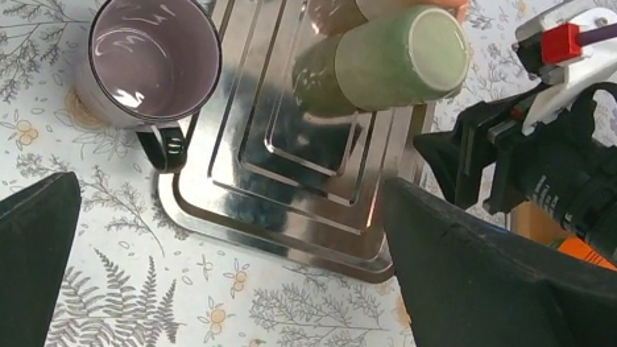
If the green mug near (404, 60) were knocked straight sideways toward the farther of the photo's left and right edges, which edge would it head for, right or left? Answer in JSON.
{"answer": "left"}

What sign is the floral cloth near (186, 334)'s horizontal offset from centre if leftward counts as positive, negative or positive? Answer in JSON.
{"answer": "positive"}

